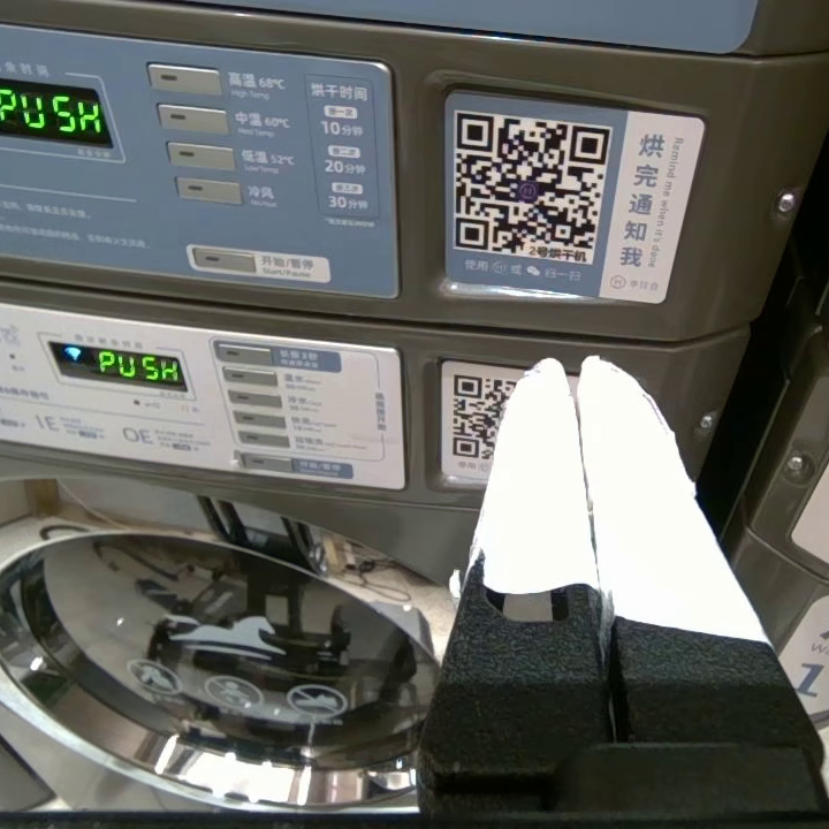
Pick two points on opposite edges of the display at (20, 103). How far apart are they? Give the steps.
Real span ≈ 2.2 cm
Edge pixels: (16, 136), (23, 80)
Span in the image = √((23 - 16)² + (136 - 80)²) = 56 px
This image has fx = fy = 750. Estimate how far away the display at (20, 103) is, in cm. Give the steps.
Depth = focal length · real span / span in the image = 750 · 2.2 / 56 = 29.5 cm
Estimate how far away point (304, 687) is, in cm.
63.2
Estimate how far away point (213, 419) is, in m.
0.398
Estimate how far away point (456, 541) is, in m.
0.461
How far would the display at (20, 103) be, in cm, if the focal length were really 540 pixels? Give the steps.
Depth = focal length · real span / span in the image = 540 · 2.2 / 56 = 21.2 cm
